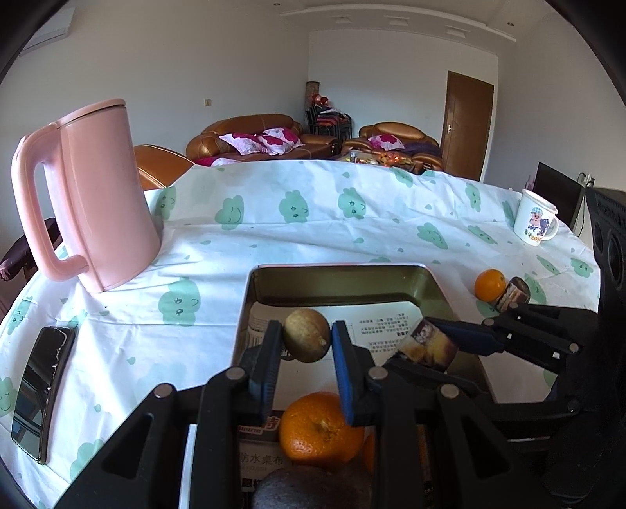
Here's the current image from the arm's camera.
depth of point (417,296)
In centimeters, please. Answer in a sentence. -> The distance between the lens and point (417,296) is 20.4 centimeters.
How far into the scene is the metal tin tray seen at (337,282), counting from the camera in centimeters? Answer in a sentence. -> From the lens, the metal tin tray seen at (337,282) is about 20.2 centimeters away.
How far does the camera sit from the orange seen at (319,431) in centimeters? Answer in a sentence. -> Seen from the camera, the orange seen at (319,431) lies at a depth of 9.7 centimeters.
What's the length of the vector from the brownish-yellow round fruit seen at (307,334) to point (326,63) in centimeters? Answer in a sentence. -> The estimated distance from point (326,63) to the brownish-yellow round fruit seen at (307,334) is 504.7 centimeters.
